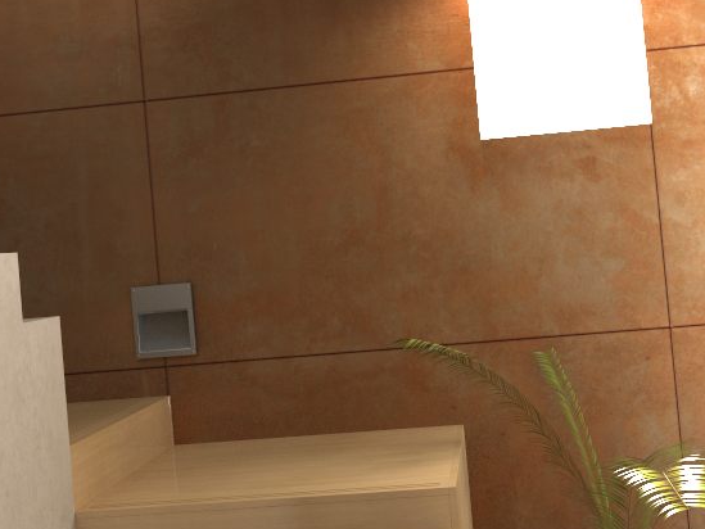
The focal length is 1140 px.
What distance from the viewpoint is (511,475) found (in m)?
4.04

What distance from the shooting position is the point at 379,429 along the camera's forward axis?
409cm

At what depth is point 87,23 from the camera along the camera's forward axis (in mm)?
4176

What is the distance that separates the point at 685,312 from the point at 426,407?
962 millimetres

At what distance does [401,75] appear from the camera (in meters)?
4.04

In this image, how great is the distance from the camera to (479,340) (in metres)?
4.04

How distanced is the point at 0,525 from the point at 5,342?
43 cm

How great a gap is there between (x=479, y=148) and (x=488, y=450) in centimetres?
107

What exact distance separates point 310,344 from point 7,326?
1463 millimetres

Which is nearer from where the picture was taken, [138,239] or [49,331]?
[49,331]

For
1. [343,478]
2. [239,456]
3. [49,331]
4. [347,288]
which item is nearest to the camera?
[49,331]

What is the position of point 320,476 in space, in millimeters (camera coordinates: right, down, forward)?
(-93, 618, 3358)

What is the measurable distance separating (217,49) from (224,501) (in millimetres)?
1737

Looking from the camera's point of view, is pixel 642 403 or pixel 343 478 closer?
pixel 343 478

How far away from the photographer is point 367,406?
13.4 feet

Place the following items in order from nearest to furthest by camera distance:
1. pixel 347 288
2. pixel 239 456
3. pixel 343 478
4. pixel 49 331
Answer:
1. pixel 49 331
2. pixel 343 478
3. pixel 239 456
4. pixel 347 288

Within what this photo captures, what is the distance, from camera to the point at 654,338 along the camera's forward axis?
3.97m

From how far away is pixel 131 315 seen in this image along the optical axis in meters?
4.19

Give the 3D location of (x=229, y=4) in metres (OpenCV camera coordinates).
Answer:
(-0.45, -0.95, 4.11)

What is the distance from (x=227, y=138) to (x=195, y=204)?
0.88 feet

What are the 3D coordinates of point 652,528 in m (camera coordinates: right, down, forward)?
(0.97, 0.85, 3.69)

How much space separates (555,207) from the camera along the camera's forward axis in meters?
3.99
